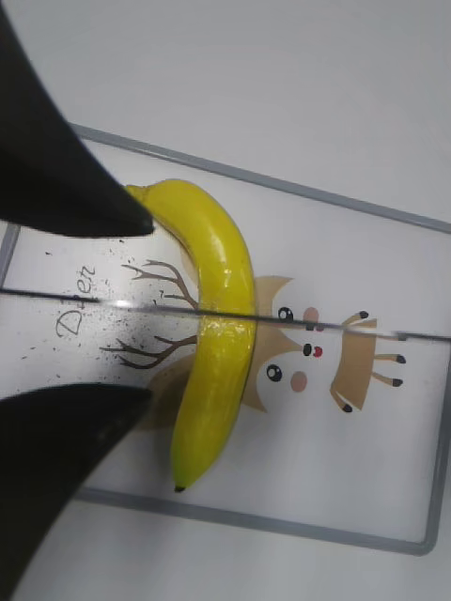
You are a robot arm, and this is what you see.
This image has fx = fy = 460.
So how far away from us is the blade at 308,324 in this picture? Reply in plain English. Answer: About 29.9 centimetres.
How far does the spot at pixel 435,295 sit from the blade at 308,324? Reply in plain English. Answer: Close to 9.1 centimetres.
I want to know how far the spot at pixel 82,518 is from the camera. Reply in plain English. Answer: The spot at pixel 82,518 sits about 27.6 centimetres away.
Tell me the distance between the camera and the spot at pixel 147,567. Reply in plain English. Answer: It's roughly 27.6 centimetres from the lens.
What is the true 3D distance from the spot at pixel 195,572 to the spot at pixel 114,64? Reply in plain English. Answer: 32.9 centimetres or so.
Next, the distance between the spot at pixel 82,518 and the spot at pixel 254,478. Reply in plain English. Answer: roughly 10.5 centimetres
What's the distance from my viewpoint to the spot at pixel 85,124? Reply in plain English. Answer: About 30.4 centimetres from the camera.
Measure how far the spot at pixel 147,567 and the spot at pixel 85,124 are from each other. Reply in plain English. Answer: It's about 27.9 centimetres.
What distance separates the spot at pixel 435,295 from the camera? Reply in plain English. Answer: I'd say 31.4 centimetres.
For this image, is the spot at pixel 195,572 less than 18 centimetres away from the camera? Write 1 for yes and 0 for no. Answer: 0
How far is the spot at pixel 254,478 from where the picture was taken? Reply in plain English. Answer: I'd estimate 28.6 centimetres.
